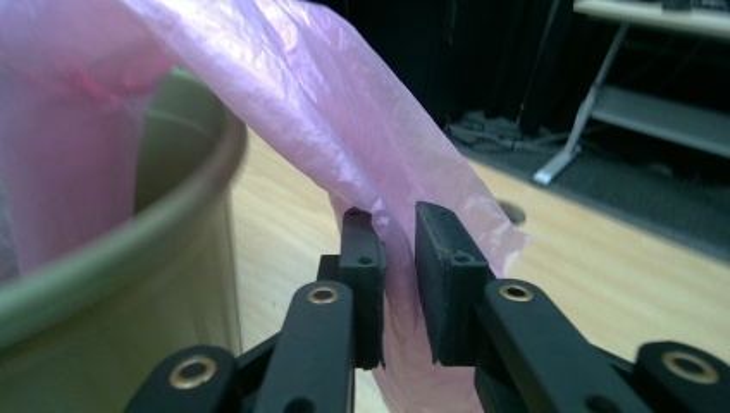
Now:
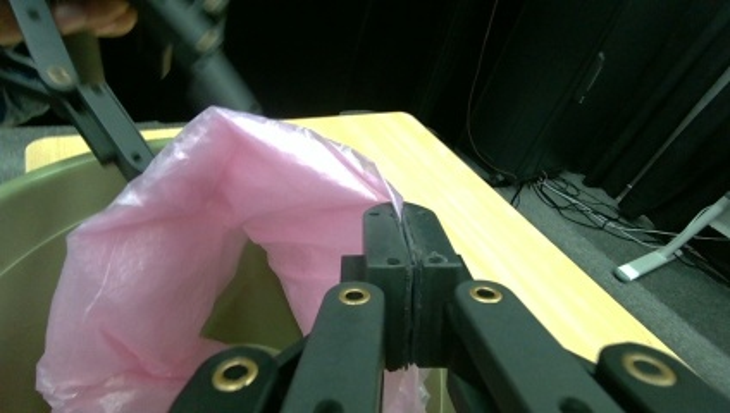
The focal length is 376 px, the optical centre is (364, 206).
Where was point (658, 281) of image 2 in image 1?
[569, 177]
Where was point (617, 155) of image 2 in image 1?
[503, 83]
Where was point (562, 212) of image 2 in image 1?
[474, 147]
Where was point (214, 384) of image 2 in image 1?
on the gripper
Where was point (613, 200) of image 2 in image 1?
[514, 123]
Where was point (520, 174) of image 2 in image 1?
hidden
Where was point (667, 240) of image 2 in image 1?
[565, 140]
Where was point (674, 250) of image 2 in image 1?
[572, 147]
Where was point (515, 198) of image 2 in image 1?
hidden
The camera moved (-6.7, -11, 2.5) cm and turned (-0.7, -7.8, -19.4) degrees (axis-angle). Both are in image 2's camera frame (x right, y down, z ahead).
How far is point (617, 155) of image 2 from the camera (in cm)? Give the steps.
In image 1: (503, 83)
Lens distortion: small
Corrected for the turn = (503, 83) rotated by (0.7, 7.8, 19.4) degrees = (602, 135)
Shift in y = 135 - 155 = -20 px
Pixels from centre = 135 - 206 = -71 px
Depth = (focal length * move down - pixels from centre * move ahead) / shift = (376 * (-11) - (-71) * 2.5) / (-20) = (-4136 - (-177.5)) / (-20) = -3958.5 / (-20) = 197.9 cm
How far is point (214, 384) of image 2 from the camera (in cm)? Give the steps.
In image 1: it moves with the camera, so can't triangulate
Estimated depth ~ 5.2 cm
